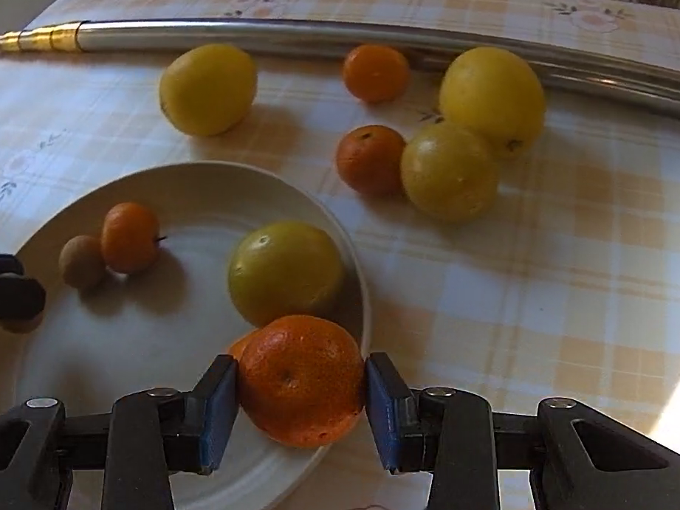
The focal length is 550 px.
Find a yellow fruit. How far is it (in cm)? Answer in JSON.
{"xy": [210, 87], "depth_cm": 30.8}
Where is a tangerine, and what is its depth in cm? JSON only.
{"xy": [300, 370], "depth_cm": 12.9}
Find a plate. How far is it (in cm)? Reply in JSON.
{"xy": [148, 330], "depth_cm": 25.4}
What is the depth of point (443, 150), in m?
0.237
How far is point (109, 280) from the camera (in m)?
0.277
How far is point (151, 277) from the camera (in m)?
0.273
